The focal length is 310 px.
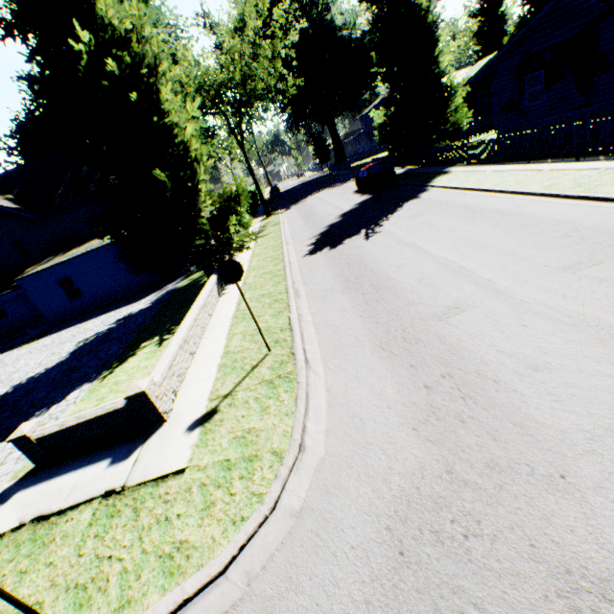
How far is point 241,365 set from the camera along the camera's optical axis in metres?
7.07

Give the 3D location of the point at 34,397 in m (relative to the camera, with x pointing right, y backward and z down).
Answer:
(-9.02, -10.14, 2.99)

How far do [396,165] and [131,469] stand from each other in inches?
1271

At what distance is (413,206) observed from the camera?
1474cm

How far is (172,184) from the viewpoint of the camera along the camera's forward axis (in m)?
11.7

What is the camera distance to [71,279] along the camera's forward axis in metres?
19.6

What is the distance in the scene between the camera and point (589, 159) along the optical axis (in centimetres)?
1137

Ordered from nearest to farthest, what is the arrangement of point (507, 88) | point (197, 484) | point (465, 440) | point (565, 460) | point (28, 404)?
point (565, 460), point (465, 440), point (197, 484), point (28, 404), point (507, 88)

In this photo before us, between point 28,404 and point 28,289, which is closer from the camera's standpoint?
point 28,404

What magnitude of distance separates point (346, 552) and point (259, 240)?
19576 millimetres

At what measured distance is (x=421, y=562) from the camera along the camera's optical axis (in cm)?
287

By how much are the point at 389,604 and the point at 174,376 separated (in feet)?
19.1

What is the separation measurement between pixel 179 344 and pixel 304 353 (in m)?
3.30

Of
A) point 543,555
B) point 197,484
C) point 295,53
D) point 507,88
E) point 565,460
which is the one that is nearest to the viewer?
point 543,555

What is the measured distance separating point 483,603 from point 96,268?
23.1 meters

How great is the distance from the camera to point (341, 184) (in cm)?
3534

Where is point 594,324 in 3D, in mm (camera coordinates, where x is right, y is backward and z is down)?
(4332, -4629, 268)

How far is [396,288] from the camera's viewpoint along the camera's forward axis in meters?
7.95

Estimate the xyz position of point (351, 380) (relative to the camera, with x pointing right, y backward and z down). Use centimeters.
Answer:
(79, -545, 130)

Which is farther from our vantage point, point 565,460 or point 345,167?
point 345,167

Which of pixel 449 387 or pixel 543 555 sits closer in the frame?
pixel 543 555

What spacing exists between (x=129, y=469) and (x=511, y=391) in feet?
20.2

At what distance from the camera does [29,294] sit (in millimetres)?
19703
